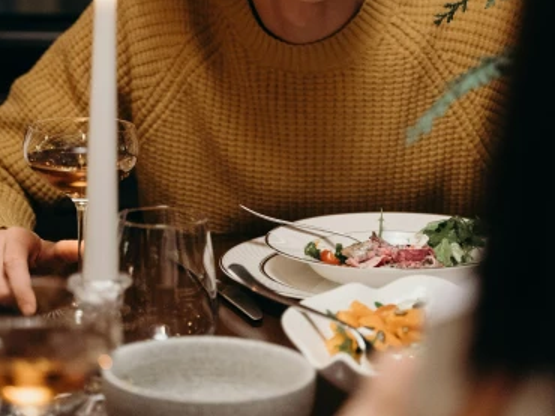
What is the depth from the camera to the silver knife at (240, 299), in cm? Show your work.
Opposite edges: (217, 285), (263, 319)
Physical span parallel to the image plane ≈ 5.4 cm
Span in pixels = √((263 - 217)² + (319 - 285)²) = 57 px
Focal length ≈ 1360 px
Distance = focal length × physical span / span in pixels = 1360 × 5.4 / 57 = 128.8 cm
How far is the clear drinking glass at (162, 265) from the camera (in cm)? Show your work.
Opposite edges: (165, 206), (165, 338)
Physical span parallel to the image plane ≈ 10.2 cm
Span in pixels = 338 - 206 = 132 px
Distance = focal length × physical span / span in pixels = 1360 × 10.2 / 132 = 105.1 cm
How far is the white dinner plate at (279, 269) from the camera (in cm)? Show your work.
Opposite edges: (220, 261), (339, 285)
Physical span parallel to the image plane ≈ 12.3 cm
Span in pixels = √((339 - 220)² + (285 - 261)²) = 121 px
Distance = focal length × physical span / span in pixels = 1360 × 12.3 / 121 = 138.2 cm
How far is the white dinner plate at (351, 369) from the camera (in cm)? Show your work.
Opposite edges: (327, 380), (469, 274)
Physical span parallel to the image plane ≈ 14.8 cm
Span in pixels = √((469 - 327)² + (380 - 274)²) = 177 px
Distance = focal length × physical span / span in pixels = 1360 × 14.8 / 177 = 113.7 cm
